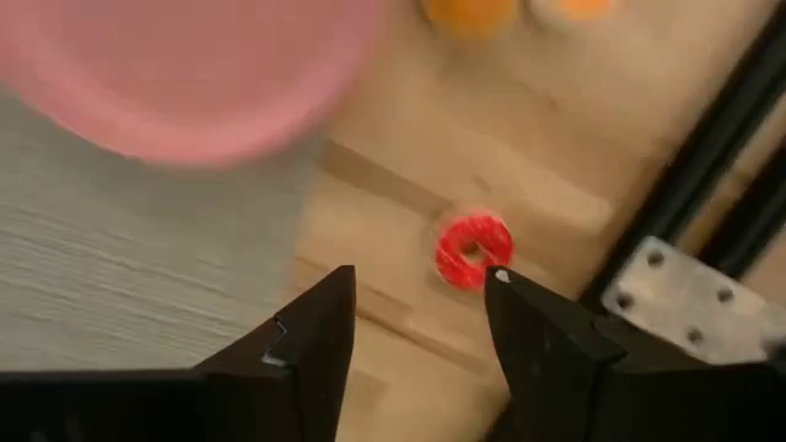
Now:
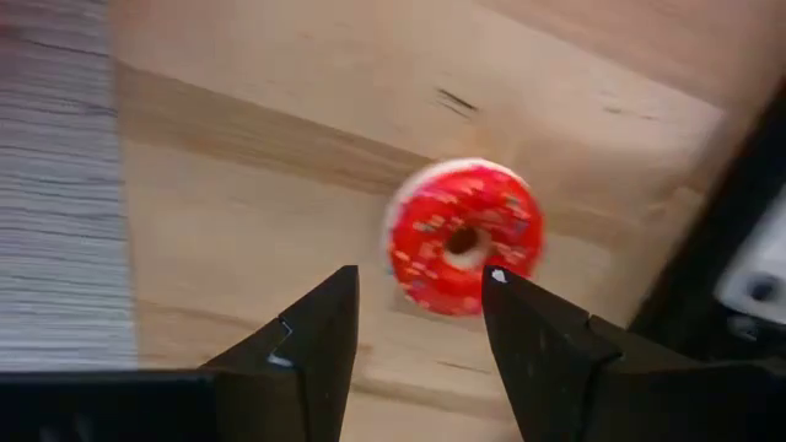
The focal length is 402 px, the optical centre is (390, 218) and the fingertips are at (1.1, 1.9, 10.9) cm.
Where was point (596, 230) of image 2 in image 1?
[543, 259]
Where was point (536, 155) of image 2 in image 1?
[514, 212]
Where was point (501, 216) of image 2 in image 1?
[492, 240]
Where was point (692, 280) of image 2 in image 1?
[593, 294]
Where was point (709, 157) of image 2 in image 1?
[608, 230]
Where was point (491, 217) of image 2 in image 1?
[487, 240]
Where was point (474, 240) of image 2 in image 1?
[476, 249]
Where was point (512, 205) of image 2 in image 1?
[499, 235]
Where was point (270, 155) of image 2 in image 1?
[384, 190]
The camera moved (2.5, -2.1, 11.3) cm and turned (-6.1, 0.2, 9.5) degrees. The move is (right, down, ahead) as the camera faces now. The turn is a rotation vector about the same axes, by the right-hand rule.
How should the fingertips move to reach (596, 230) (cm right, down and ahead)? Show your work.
Same point in image 1: (543, 259)
Lens distortion: small
With the camera's turn undone = (543, 259) rotated by (6.1, -0.2, -9.5) degrees = (542, 191)
Shift in x = 542 - 596 = -54 px
Pixels from centre = 542 - 390 = 152 px
Depth = (focal length × move right - pixels from centre × move ahead) / shift = (402 × 2.5 - 152 × 11.3) / (-54) = (1005 - 1717.6) / (-54) = -712.6 / (-54) = 13.2 cm
Right of the camera = (x - centre x) × depth / focal length = (596 - 390) × 13.2 / 402 = 6.8 cm
Down from the camera = (y - centre y) × depth / focal length = (230 - 218) × 13.2 / 402 = 0.4 cm
From the fingertips = (right, down, depth) - fingertips = (6.8, 0.4, 13.2) - (1.1, 1.9, 10.9) = (5.7, -1.5, 2.3) cm
If I closed now, would that point be between the fingertips? no
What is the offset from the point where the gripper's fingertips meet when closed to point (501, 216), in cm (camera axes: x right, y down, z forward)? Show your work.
Same point in image 1: (492, 240)
Lens distortion: small
With the camera's turn undone = (492, 240) rotated by (6.1, -0.2, -9.5) degrees = (489, 180)
Shift in y = 180 - 216 = -36 px
Pixels from centre = 180 - 218 = -38 px
Depth = (focal length × move down - pixels from centre × move ahead) / shift = (402 × (-2.1) - (-38) × 11.3) / (-36) = (-844.2 - (-429.4)) / (-36) = -414.8 / (-36) = 11.5 cm
Right of the camera = (x - centre x) × depth / focal length = (501 - 390) × 11.5 / 402 = 3.2 cm
Down from the camera = (y - centre y) × depth / focal length = (216 - 218) × 11.5 / 402 = -0.1 cm
From the fingertips = (right, down, depth) - fingertips = (3.2, -0.1, 11.5) - (1.1, 1.9, 10.9) = (2.1, -2.0, 0.6) cm
If I closed now, would that point be between the fingertips? maybe
